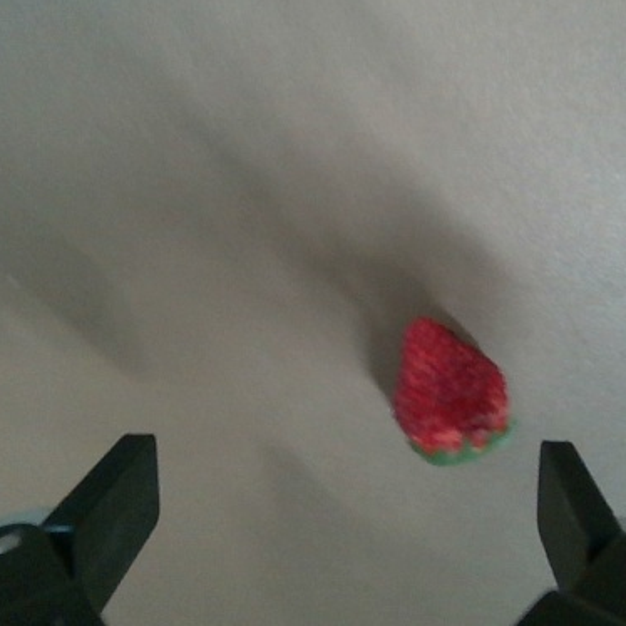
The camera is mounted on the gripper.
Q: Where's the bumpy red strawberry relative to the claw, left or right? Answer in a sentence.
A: The side of the gripper that the bumpy red strawberry is on is the right.
